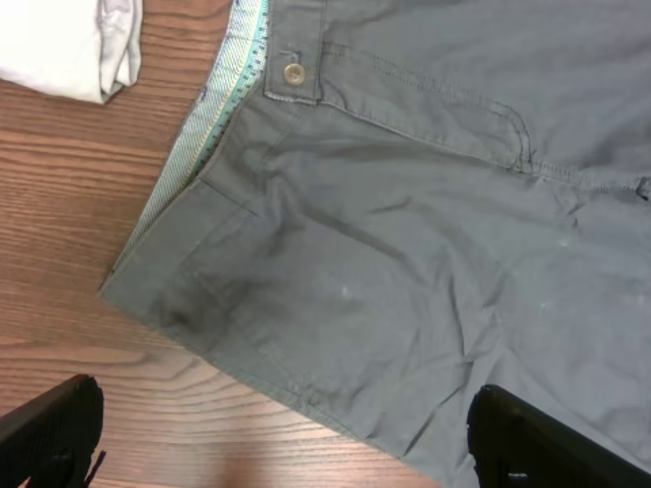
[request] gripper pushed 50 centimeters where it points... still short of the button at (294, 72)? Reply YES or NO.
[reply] NO.
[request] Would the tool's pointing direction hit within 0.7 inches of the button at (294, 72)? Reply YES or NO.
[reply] NO.
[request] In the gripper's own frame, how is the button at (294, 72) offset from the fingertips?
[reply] Right by 0.4 centimeters, up by 4.4 centimeters, forward by 27.5 centimeters.
